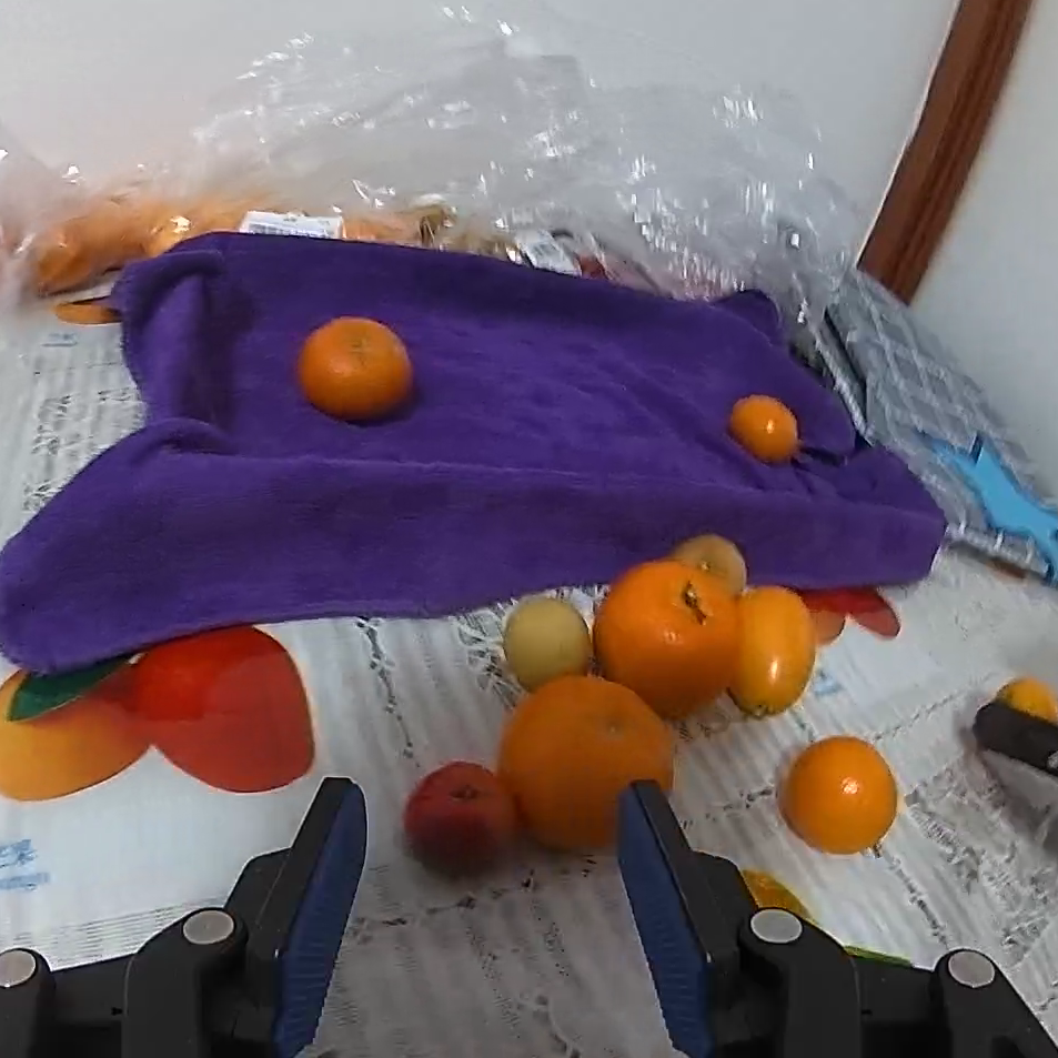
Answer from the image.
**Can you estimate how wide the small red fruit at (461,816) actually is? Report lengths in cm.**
I'd estimate 2.2 cm.

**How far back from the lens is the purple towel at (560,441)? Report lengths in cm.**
Approximately 27.2 cm.

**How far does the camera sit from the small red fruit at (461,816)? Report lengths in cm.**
I'd estimate 13.1 cm.

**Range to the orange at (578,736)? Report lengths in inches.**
It's about 5.6 in away.

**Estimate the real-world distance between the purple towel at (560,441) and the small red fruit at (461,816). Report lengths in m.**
Just about 0.183 m.

